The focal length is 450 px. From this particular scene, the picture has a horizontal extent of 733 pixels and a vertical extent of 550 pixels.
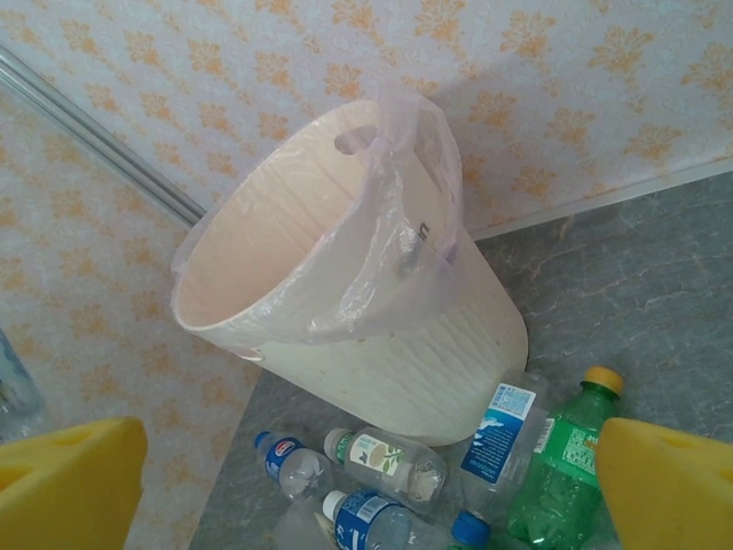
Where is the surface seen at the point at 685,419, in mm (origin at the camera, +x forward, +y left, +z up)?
(367, -261, -123)

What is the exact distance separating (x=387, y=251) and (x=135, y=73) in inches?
21.83

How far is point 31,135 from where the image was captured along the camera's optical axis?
684 millimetres

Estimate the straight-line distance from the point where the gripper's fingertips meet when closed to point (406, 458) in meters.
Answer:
0.379

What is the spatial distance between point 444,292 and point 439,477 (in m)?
0.229

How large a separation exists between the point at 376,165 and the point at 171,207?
0.647 meters

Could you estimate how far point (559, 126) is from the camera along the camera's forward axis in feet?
1.755

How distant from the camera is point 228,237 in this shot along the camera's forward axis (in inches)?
19.74

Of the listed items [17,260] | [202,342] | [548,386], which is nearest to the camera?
[548,386]

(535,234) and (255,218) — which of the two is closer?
(255,218)

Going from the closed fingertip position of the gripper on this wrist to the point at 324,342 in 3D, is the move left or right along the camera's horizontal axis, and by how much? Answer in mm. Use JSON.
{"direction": "left", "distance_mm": 34}

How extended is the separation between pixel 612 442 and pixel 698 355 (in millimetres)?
387

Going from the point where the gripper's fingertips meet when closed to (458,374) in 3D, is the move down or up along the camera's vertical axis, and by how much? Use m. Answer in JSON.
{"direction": "down", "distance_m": 0.060}

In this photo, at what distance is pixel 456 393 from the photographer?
1.398ft

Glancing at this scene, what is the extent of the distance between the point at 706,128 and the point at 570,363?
0.303 metres

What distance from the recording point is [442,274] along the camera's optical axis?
12.85 inches

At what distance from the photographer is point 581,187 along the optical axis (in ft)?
1.942

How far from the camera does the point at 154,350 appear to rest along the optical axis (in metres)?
0.757

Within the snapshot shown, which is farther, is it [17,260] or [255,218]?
[17,260]

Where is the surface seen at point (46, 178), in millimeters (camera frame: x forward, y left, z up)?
(687, 503, 144)

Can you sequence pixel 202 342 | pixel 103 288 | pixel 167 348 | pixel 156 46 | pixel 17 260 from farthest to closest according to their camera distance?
pixel 202 342
pixel 167 348
pixel 103 288
pixel 17 260
pixel 156 46

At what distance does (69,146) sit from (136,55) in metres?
0.221

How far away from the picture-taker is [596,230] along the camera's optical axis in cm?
53.8

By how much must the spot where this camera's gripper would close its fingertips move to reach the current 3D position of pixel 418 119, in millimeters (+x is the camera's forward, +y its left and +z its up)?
(216, -32, 140)

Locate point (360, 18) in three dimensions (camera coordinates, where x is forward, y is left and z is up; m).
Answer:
(0.497, 0.012, 0.282)

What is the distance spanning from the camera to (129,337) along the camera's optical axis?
73.3 cm

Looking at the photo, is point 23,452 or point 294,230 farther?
point 294,230
